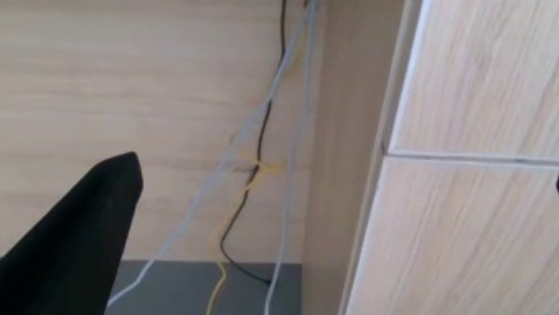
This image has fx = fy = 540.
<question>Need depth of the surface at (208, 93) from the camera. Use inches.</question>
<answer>about 37.4 in</answer>
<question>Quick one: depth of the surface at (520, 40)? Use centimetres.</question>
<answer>about 28.1 cm</answer>
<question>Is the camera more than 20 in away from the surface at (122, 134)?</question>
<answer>yes</answer>
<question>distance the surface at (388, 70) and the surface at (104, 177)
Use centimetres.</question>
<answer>about 22.1 cm</answer>
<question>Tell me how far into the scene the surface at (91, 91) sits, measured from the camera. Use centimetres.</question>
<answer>about 96.5 cm</answer>
